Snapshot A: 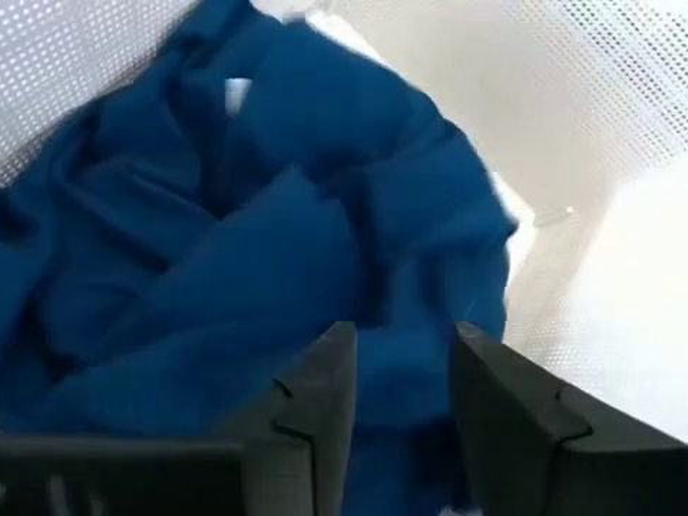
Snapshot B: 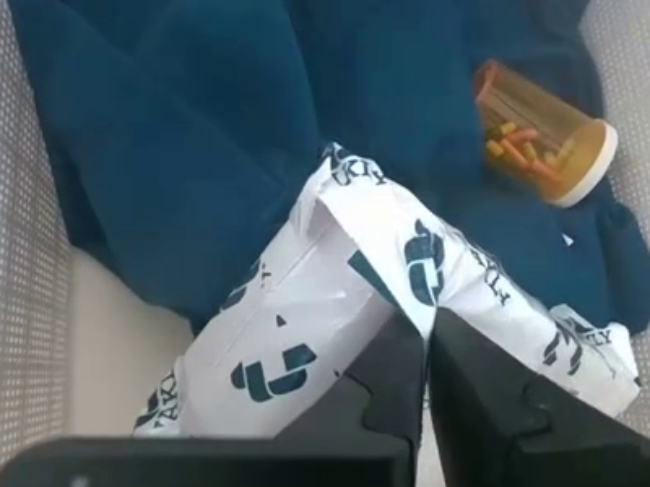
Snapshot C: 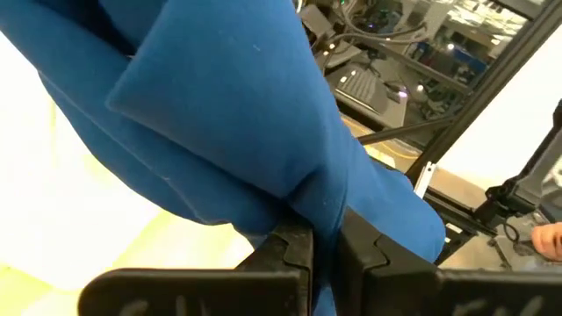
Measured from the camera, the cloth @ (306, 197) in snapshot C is 8.9 cm away.
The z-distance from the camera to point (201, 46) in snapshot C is 7.1 cm.
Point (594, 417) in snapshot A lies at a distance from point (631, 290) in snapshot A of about 24.9 cm.
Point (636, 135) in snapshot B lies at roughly 26.6 cm from the camera.
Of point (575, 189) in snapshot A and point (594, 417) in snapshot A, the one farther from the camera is point (575, 189) in snapshot A.
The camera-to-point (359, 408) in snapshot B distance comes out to 6.6 cm.
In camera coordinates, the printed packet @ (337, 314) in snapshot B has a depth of 10.5 cm.
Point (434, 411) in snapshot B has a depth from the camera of 9.0 cm.
